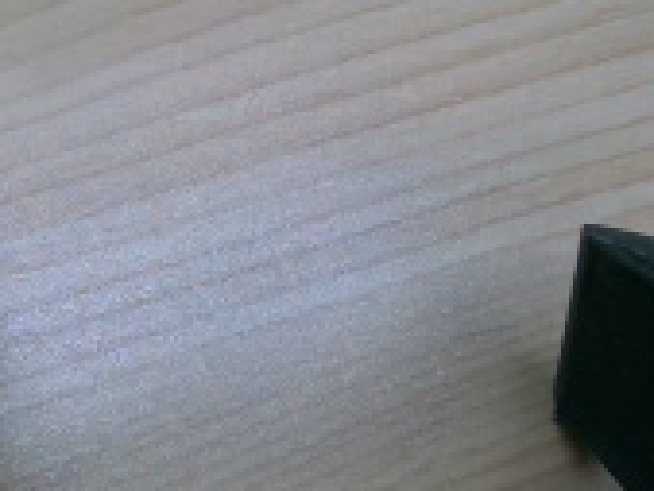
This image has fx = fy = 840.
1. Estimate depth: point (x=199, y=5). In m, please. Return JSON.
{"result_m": 0.132}
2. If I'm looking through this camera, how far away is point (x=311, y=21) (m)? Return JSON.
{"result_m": 0.134}
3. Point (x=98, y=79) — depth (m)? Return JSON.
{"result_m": 0.122}
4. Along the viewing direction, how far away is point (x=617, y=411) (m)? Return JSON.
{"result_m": 0.089}
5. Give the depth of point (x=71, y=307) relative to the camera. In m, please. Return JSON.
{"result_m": 0.105}
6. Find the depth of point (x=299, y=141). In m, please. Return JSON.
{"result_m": 0.123}
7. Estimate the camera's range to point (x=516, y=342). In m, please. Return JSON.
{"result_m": 0.115}
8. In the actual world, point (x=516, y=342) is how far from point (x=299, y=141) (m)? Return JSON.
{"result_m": 0.040}
